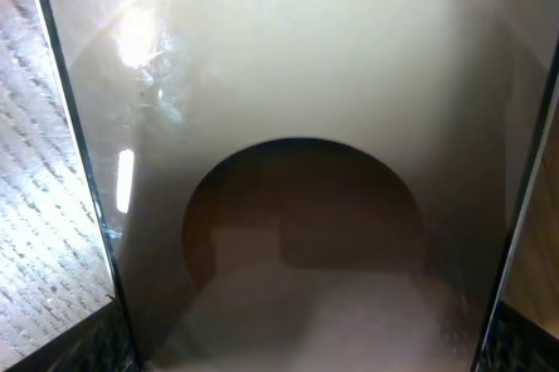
The gripper's vertical error to the phone, expressed in its own frame, is 0.05 m up.
The phone lies at roughly 0.07 m from the camera.
